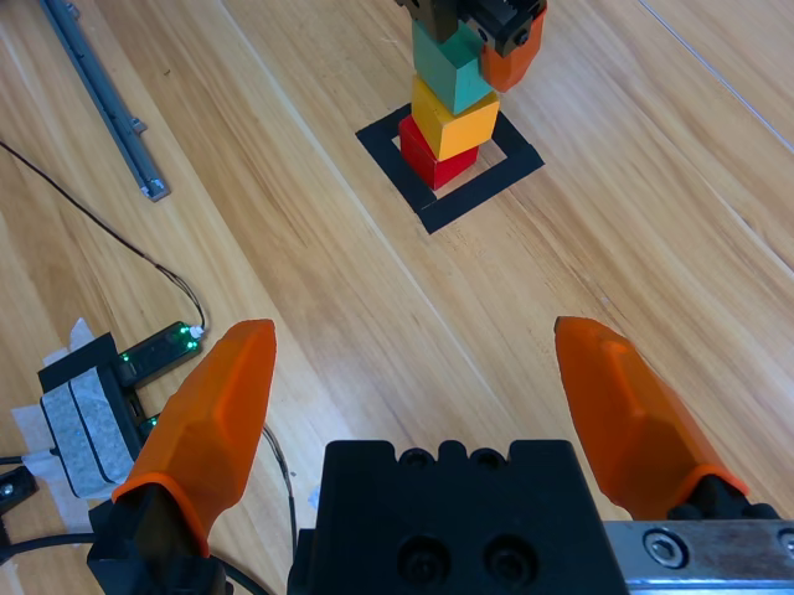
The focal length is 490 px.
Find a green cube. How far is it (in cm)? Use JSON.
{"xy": [448, 65], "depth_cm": 23.9}
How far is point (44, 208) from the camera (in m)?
0.367
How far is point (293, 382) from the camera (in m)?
0.326
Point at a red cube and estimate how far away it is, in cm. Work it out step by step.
Location: (437, 172)
Endpoints: (401, 143), (463, 172)
Size in pixels = √((463 − 401)² + (172 − 143)²) = 68 px
Actual size ≈ 4.9 cm
Distance from the camera = focal length × actual size / size in pixels = 490 × 4.9 / 68 = 35.3 cm
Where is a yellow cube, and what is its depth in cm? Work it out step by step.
Location: (450, 135)
Endpoints: (412, 114), (492, 131)
Size in pixels = √((492 − 412)² + (131 − 114)²) = 82 px
Actual size ≈ 5.2 cm
Distance from the camera = focal length × actual size / size in pixels = 490 × 5.2 / 82 = 31.1 cm
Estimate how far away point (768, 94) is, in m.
0.363
